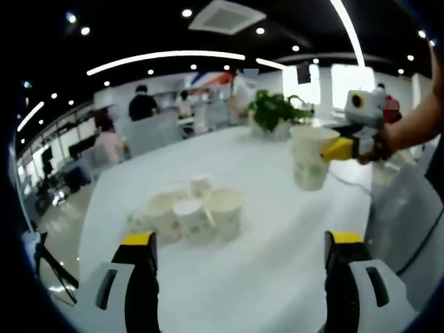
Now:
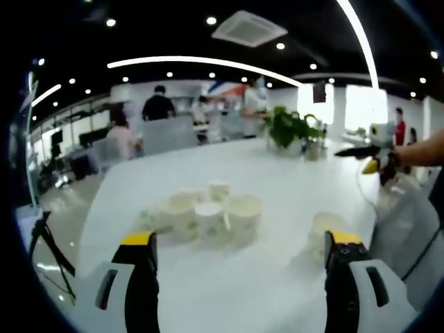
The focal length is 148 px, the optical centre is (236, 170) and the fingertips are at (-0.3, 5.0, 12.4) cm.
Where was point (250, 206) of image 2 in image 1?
[229, 199]
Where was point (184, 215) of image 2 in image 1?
[166, 216]
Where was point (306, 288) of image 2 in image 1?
[297, 281]
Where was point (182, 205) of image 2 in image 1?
[163, 205]
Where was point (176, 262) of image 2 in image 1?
[164, 263]
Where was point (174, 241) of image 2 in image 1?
[161, 241]
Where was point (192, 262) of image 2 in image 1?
[179, 262]
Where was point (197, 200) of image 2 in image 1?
[177, 199]
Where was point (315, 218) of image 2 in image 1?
[302, 206]
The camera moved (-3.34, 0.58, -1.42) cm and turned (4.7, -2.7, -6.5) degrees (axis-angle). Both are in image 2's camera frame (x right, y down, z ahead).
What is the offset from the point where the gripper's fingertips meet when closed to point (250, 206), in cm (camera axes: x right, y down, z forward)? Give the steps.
In image 1: (229, 199)
Lens distortion: small
With the camera's turn undone = (229, 199) rotated by (-4.7, 2.7, 6.5) degrees = (232, 211)
Disparity in x = 232 - 250 = -18 px
Pixels from centre = 232 - 236 = -4 px
Depth = (focal length * move right - pixels from centre * move ahead) / disparity = (148 * (-3.34) - (-4) * (-1.42)) / (-18) = (-494.32 - 5.68) / (-18) = -500 / (-18) = 27.8 cm
Right of the camera ~ 2.8 cm
Down from the camera ~ 6.8 cm
From the fingertips = (right, down, depth) - fingertips = (2.8, 6.8, 27.8) - (-0.3, 5.0, 12.4) = (3.1, 1.8, 15.4) cm
Is that point where the fingertips would close? no
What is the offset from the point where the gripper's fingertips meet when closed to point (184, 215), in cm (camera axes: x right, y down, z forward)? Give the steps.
In image 1: (166, 216)
Lens distortion: too large to triangulate
Estimated depth ~ 25.2 cm
Right of the camera ~ -9.4 cm
Down from the camera ~ 8.2 cm
From the fingertips = (right, down, depth) - fingertips = (-9.4, 8.2, 25.2) - (-0.3, 5.0, 12.4) = (-9.1, 3.2, 12.8) cm
Is that point where the fingertips would close? no
